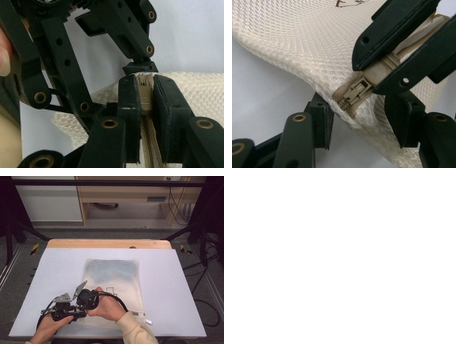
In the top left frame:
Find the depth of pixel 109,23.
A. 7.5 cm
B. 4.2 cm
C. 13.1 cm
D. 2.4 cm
C. 13.1 cm

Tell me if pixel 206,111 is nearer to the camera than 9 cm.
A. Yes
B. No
B. No

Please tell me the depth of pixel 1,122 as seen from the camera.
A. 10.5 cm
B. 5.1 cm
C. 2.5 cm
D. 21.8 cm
D. 21.8 cm

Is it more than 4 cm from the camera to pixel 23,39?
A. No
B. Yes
B. Yes

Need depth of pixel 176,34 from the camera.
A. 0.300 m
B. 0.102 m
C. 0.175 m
C. 0.175 m

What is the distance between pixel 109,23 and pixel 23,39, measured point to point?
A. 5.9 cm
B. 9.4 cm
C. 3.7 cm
A. 5.9 cm

